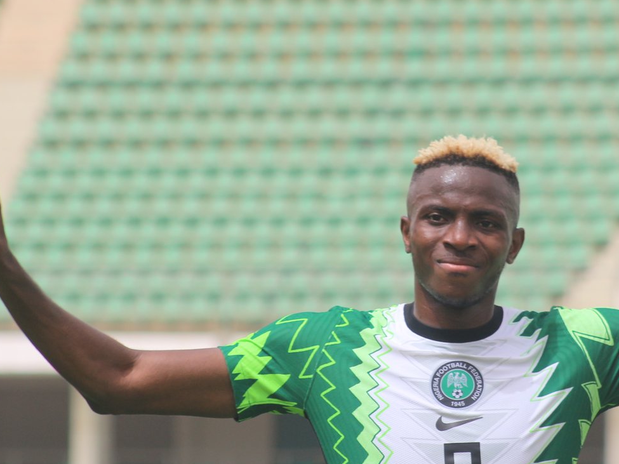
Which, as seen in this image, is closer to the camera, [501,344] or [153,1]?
[501,344]

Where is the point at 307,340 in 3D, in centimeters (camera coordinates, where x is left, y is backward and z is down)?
(0, -607, 20)

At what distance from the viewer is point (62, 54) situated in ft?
133

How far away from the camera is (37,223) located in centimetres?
3708

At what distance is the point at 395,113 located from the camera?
127ft

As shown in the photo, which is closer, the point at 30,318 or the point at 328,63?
the point at 30,318

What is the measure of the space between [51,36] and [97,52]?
2.66 feet

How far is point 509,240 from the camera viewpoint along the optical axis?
584cm

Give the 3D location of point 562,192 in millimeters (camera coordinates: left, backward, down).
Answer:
(-2763, -36702, -437)

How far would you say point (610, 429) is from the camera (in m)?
33.8

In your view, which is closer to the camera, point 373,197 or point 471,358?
point 471,358

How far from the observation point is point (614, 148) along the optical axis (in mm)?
37380

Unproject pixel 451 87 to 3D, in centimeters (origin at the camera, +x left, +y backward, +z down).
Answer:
(-164, -3874, -166)

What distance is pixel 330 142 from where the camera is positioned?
38298mm

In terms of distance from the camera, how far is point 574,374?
19.4 feet

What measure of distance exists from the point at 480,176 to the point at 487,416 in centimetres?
41

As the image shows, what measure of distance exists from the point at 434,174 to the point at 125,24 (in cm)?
3518

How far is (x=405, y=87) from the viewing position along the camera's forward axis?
39.0 metres

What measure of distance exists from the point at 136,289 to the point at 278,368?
29892 millimetres

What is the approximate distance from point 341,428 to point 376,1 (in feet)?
115

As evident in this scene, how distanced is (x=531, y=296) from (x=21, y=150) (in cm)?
711
